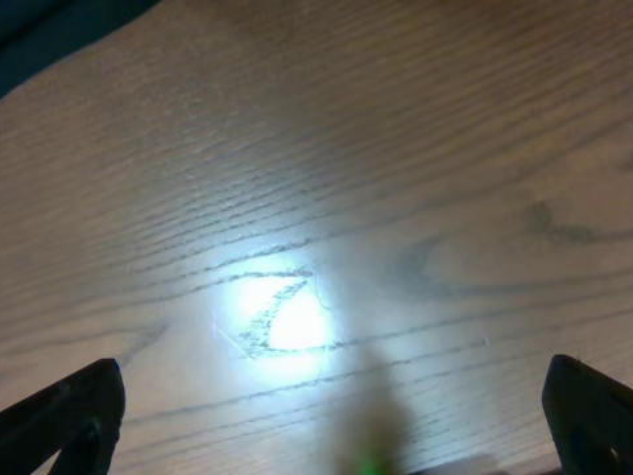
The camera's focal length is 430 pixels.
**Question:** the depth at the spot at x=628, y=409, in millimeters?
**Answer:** 69 mm

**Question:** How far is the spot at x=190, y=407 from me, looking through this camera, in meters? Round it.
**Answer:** 0.27 m

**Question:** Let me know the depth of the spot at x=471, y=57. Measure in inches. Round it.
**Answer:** 8 in

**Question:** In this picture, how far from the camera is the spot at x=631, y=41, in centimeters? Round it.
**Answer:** 19 cm

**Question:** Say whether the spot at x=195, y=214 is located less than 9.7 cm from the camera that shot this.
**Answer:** No

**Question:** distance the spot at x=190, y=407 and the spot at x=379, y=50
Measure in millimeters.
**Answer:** 230 mm

